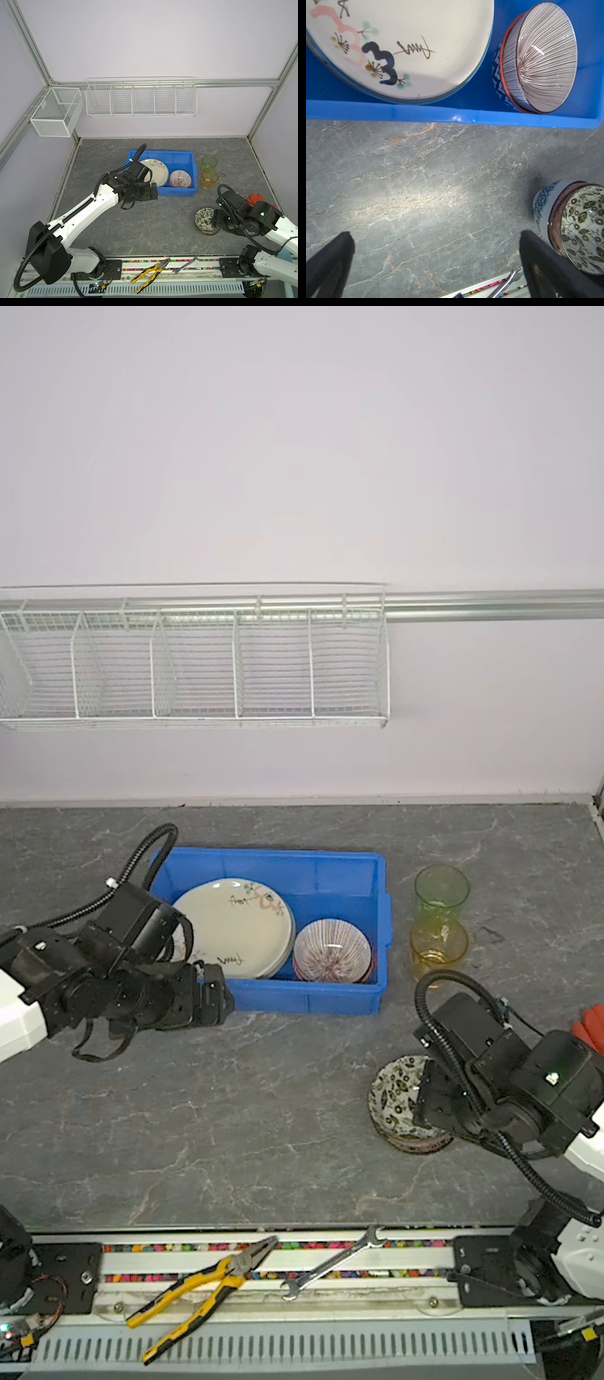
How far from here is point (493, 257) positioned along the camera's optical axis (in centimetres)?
32.3

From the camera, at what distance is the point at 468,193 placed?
0.922 ft

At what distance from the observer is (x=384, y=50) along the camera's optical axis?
0.549 ft

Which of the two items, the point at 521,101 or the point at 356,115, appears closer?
the point at 356,115

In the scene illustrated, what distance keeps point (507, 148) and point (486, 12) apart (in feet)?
0.62

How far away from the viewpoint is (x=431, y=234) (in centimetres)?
26.2

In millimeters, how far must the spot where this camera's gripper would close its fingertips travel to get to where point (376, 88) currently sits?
138

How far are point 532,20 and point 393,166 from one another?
236 mm

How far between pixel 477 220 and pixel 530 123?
0.598 feet

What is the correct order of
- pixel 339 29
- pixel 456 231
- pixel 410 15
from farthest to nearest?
pixel 456 231 > pixel 410 15 > pixel 339 29

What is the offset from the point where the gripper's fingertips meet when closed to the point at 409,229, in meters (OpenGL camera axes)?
(-0.056, -0.063, -0.151)

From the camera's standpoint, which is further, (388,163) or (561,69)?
(561,69)

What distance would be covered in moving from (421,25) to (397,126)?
0.377 feet

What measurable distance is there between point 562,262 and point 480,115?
0.11 metres

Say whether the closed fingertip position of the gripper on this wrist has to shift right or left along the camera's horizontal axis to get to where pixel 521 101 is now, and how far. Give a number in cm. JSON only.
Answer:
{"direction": "right", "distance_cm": 8.8}

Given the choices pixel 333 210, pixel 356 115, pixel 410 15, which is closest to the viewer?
pixel 356 115

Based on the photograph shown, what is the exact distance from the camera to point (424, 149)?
0.785 ft

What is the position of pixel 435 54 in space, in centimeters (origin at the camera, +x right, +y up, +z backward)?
(-2.3, 10.1, -19.0)

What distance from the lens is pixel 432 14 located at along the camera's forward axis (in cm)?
18.5

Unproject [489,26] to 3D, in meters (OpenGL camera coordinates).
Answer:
(0.038, 0.133, -0.199)

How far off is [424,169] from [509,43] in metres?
0.18

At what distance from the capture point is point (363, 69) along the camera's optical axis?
0.15m

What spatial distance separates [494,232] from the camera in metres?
0.32

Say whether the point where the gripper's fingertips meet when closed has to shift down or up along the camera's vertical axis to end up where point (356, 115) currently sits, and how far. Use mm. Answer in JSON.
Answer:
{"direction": "up", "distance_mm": 72}

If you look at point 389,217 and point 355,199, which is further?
point 389,217

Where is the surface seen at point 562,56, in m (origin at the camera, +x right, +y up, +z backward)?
(0.137, 0.112, -0.237)

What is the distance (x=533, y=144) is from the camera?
1.081 feet
